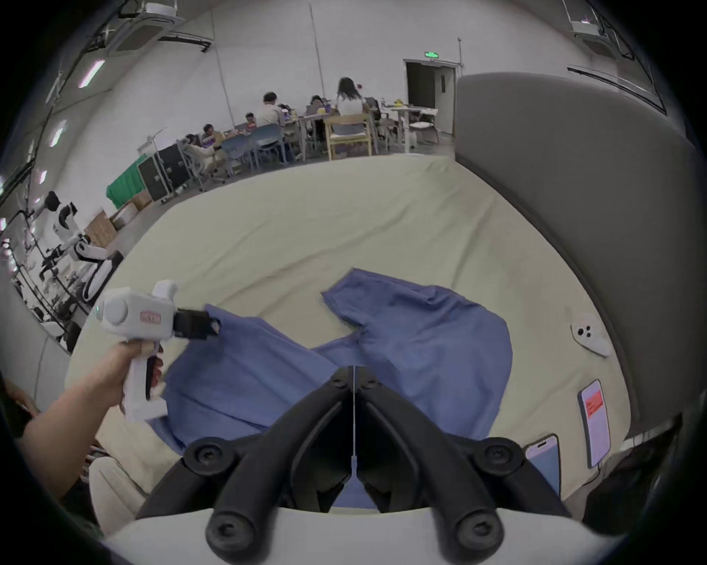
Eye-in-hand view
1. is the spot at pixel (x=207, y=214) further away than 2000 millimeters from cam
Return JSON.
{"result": false}
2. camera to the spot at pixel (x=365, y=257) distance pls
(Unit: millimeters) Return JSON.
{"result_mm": 457}
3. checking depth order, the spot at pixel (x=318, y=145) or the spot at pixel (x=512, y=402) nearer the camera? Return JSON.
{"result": "spot at pixel (x=512, y=402)"}
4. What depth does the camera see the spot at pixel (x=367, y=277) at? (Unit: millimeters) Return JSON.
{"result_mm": 402}
